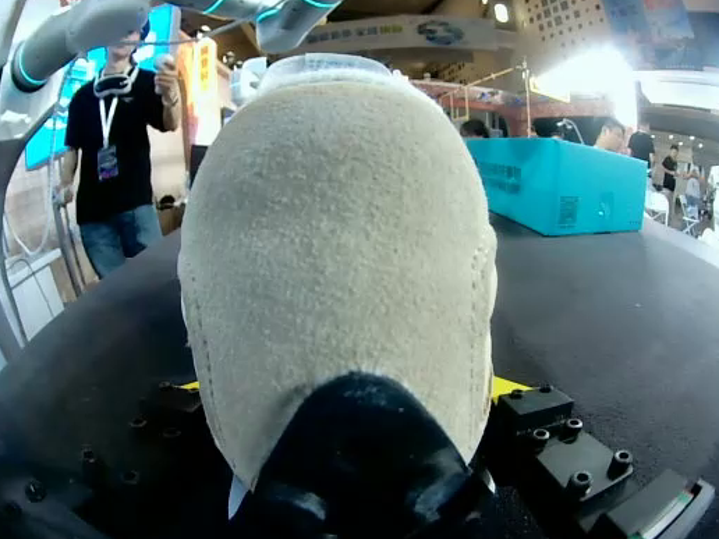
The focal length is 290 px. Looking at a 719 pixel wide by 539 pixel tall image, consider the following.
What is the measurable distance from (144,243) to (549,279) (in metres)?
1.295

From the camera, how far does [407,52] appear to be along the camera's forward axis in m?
5.165

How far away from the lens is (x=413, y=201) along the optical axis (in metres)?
0.055

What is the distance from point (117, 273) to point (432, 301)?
44.4cm

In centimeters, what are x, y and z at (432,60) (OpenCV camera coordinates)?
(163.5, -462.7, 515.0)

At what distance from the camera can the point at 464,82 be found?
514.1 centimetres

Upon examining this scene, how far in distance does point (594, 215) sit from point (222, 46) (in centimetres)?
652.7

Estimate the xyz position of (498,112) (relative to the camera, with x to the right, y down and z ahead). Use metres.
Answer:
(2.957, -3.336, 5.080)

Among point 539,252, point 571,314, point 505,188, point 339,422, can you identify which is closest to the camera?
point 339,422

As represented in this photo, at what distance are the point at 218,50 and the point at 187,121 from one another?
210.8 centimetres

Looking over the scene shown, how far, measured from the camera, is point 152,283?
28.1 cm

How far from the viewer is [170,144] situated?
3.252 m

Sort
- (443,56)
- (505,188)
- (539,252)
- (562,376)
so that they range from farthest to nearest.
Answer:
(443,56), (505,188), (539,252), (562,376)

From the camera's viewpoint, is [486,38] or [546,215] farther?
[486,38]

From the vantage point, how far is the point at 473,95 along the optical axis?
5.230 metres

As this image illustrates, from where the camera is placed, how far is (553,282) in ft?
0.764

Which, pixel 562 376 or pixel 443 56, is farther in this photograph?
pixel 443 56

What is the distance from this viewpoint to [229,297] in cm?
5.5

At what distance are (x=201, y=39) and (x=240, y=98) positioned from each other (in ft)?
14.607

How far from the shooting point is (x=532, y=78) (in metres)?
4.120

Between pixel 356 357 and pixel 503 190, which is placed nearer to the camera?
pixel 356 357

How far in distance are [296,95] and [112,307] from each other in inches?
12.29

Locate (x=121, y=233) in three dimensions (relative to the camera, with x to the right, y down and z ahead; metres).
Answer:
(-0.961, -0.144, 0.893)
